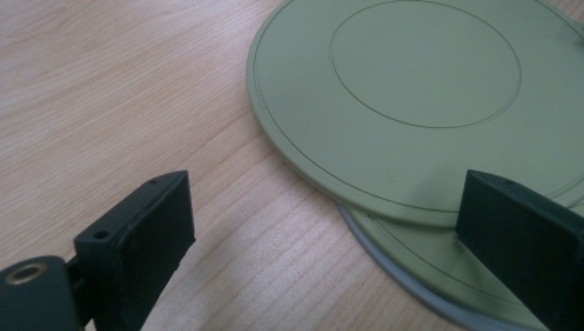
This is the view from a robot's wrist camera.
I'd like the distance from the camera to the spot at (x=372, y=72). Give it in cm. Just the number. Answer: 12.6
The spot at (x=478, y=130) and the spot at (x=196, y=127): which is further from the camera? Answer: spot at (x=196, y=127)
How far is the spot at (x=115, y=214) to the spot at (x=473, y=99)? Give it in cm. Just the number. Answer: 13.1
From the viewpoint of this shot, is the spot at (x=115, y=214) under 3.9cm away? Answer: no
